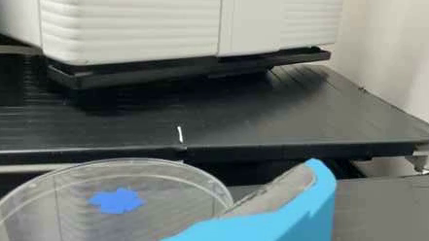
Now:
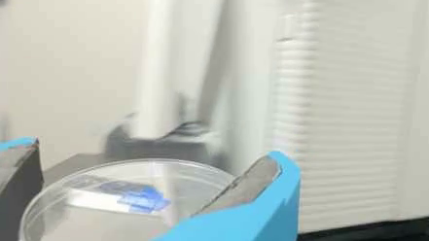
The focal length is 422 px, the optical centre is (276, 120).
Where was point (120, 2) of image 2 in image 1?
out of view
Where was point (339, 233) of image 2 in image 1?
[149, 68]
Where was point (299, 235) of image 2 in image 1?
[89, 67]
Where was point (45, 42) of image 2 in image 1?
out of view
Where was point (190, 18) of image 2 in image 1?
out of view
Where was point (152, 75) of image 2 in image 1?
out of view
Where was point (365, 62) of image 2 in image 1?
out of view
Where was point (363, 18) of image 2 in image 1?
out of view
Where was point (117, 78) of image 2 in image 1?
out of view
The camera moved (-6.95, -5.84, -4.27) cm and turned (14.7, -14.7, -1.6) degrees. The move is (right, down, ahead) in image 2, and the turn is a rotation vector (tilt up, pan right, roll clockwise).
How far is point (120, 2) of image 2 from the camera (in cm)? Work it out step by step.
Same point in image 1: out of view, so can't triangulate
Depth by eye ≈ 77.6 cm
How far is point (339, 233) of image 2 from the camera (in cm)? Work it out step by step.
Same point in image 1: (149, 68)
Lens distortion: small
Corrected for the turn = (149, 68) rotated by (-14.7, 14.7, 1.6) degrees = (261, 175)
Disparity in x = 261 - 339 = -78 px
Pixels from centre = 261 - 276 = -15 px
Depth = (focal length × move right - pixels from centre × move ahead) / disparity = (422 × (-6.95) - (-15) × (-4.27)) / (-78) = (-2932.9 - 64.05) / (-78) = -2996.95 / (-78) = 38.4 cm
